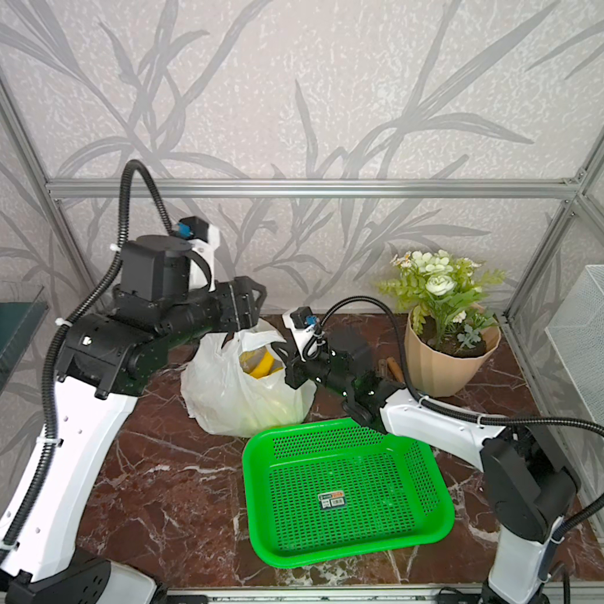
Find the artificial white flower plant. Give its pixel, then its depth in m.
(441, 291), 0.857 m
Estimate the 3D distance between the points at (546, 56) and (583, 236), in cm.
39.7
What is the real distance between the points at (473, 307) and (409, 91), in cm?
47.1
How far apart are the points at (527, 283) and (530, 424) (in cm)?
78.8
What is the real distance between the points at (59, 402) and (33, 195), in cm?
75.2
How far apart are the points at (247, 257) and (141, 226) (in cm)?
27.1
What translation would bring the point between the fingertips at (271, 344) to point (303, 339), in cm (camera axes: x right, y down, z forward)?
5.9, -0.7, -9.5
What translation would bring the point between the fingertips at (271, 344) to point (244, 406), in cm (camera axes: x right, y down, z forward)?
-5.6, 12.6, 2.9
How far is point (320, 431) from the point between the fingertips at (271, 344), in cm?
21.2
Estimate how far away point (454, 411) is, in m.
0.58
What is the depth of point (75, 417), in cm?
39.4
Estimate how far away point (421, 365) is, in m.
0.97
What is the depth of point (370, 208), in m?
1.02
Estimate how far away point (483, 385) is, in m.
1.08
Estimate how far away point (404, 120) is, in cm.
87.1
